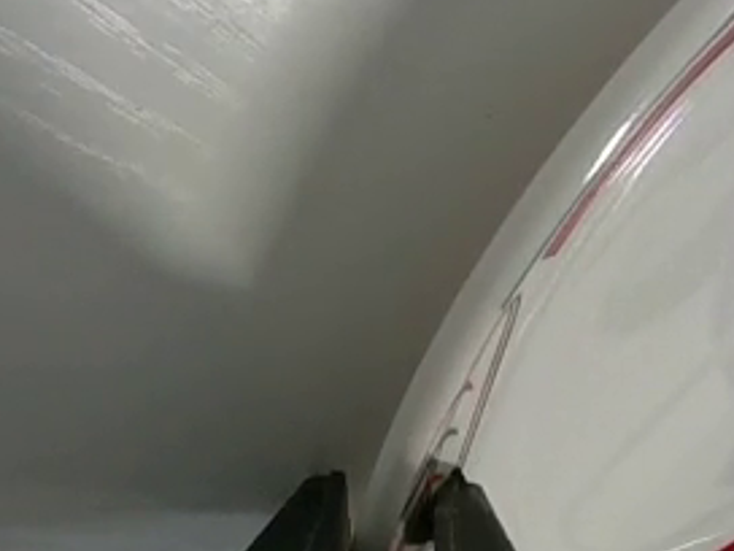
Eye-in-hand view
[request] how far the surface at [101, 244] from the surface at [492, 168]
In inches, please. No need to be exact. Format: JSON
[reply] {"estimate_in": 2}
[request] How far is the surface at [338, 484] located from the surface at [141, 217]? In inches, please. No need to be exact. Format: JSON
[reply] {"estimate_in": 2}
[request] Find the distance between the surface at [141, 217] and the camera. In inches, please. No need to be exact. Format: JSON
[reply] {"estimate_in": 4}
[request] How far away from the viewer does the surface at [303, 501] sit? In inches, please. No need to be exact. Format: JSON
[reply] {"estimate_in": 5}
